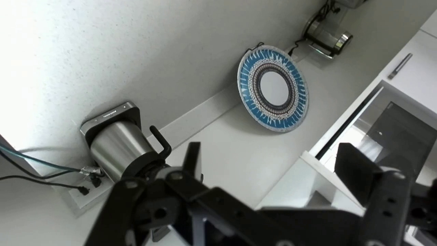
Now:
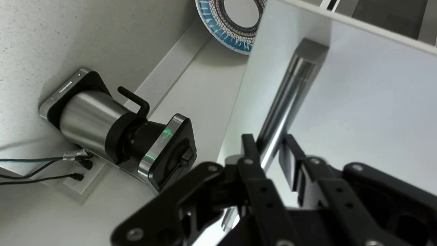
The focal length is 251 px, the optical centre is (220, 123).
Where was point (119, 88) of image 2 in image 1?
[151, 127]
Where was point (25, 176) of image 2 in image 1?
[42, 176]
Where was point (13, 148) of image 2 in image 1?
[46, 151]
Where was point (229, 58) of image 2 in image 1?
[251, 126]
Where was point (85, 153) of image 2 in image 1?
[99, 172]
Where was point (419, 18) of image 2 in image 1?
[426, 153]
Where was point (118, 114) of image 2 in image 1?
[143, 151]
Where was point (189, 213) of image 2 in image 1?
on the gripper
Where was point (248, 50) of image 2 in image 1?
[270, 124]
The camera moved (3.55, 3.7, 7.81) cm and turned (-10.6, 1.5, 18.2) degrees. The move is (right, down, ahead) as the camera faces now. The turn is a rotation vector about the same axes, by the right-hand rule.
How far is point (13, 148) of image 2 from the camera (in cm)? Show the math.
Match in image 1: (46, 151)
Lens distortion: small
Corrected for the turn = (46, 151) rotated by (10.6, -1.5, -18.2) degrees = (51, 159)
Disparity in x = 51 − 13 = 38 px
Pixels from centre = 51 − 220 = -169 px
Depth = (focal length × move right − pixels from centre × move ahead) ÷ disparity = (251 × 3.55 − (-169) × 7.81) ÷ 38 = (891.05 − (-1319.89)) ÷ 38 = 2210.94 ÷ 38 = 58.2 cm
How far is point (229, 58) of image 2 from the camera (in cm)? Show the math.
Match in image 1: (251, 126)
Lens distortion: small
Corrected for the turn = (251, 126) rotated by (10.6, -1.5, -18.2) degrees = (237, 71)
Disparity in y = 71 − 58 = 13 px
Pixels from centre = 71 − 123 = -52 px
Depth = (focal length × move down − pixels from centre × move ahead) ÷ disparity = (251 × 3.7 − (-52) × 7.81) ÷ 13 = (928.7 − (-406.12)) ÷ 13 = 1334.82 ÷ 13 = 102.7 cm
